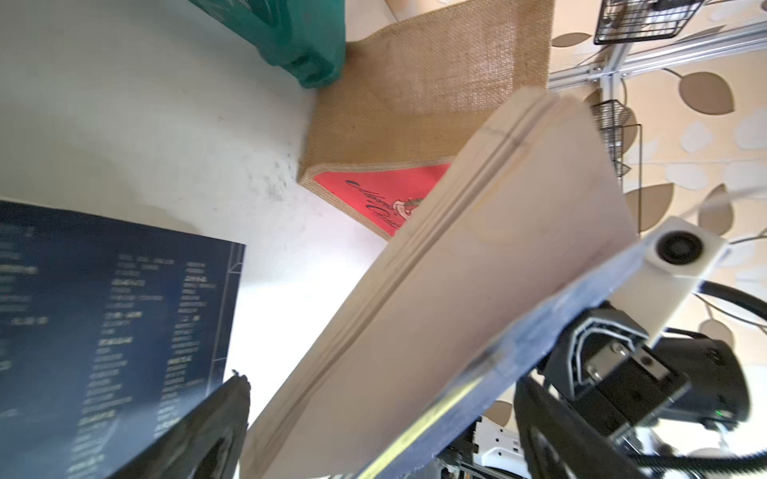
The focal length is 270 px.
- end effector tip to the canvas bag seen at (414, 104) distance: 0.268 m.
